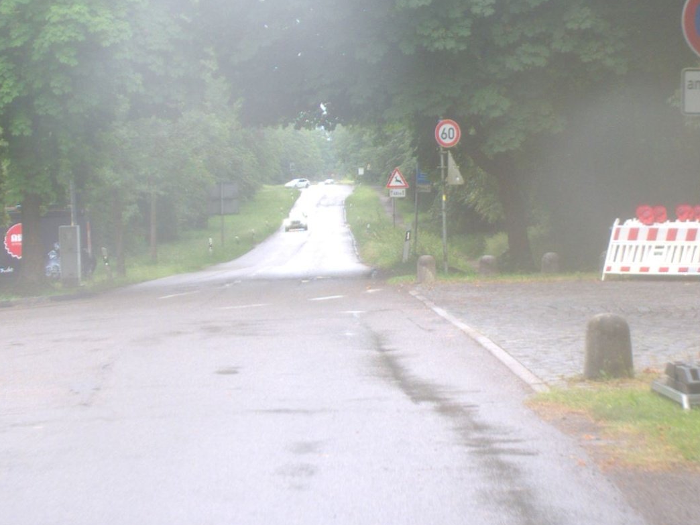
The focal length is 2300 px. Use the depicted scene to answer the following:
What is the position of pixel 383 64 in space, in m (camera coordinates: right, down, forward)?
(0.77, -4.46, 52.13)

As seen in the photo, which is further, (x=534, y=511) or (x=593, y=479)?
(x=593, y=479)

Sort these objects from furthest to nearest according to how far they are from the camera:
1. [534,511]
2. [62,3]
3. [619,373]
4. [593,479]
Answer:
[62,3], [619,373], [593,479], [534,511]

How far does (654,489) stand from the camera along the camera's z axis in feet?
39.8

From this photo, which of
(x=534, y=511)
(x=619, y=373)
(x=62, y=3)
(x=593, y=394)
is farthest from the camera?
(x=62, y=3)

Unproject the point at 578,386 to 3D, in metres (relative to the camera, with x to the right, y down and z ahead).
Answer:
(1.74, 0.94, 17.45)

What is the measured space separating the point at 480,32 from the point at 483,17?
0.33 metres

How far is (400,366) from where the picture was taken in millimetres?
20626

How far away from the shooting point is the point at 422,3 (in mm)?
50242

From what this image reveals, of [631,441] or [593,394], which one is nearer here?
[631,441]

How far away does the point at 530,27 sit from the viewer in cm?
5104

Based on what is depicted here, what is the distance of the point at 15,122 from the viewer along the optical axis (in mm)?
51568

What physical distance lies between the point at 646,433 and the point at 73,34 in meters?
36.1

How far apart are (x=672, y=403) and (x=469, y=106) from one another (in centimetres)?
3919

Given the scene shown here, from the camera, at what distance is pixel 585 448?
13.9 m

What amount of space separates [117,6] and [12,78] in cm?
294

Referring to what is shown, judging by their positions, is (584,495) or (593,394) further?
(593,394)

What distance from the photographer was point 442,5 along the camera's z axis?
50.2m

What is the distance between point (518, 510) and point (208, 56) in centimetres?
4239

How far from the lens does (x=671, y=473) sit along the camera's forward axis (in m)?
12.9

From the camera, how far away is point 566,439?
14.5 m

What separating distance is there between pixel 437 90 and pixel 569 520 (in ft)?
133

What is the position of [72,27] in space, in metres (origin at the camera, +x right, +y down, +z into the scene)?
(-5.98, -5.03, 49.49)
